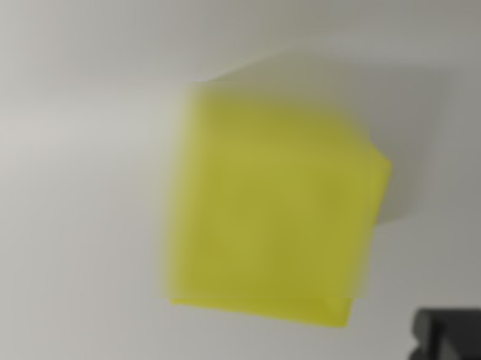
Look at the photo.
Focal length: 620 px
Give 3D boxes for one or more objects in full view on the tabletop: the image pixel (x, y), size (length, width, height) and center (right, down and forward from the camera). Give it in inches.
- yellow cube: [278, 201]; [2.2, 2.2, 2.2]; [0.2, 0.2, 8.1] in

